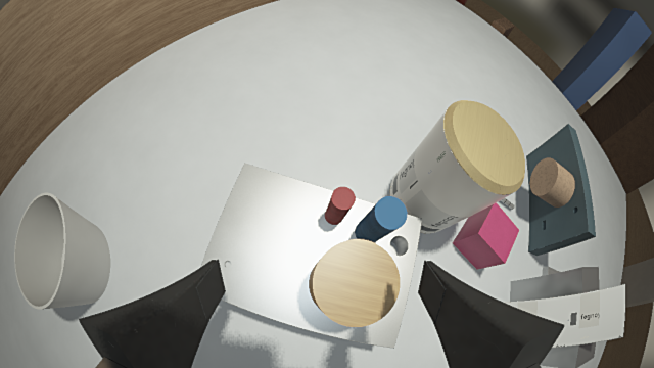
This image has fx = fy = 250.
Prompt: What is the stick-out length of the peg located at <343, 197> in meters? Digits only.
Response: 0.036

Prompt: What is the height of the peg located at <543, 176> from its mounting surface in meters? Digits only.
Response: 0.039

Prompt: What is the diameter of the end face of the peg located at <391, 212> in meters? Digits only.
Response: 0.019

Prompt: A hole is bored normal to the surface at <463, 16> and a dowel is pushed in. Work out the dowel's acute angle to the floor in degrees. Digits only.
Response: 90

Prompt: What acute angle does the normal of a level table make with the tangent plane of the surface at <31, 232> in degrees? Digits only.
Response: 6

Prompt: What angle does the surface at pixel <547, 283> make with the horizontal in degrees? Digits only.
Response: 90

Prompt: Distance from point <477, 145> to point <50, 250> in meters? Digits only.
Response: 0.401

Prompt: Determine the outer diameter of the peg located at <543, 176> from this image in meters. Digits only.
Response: 0.046

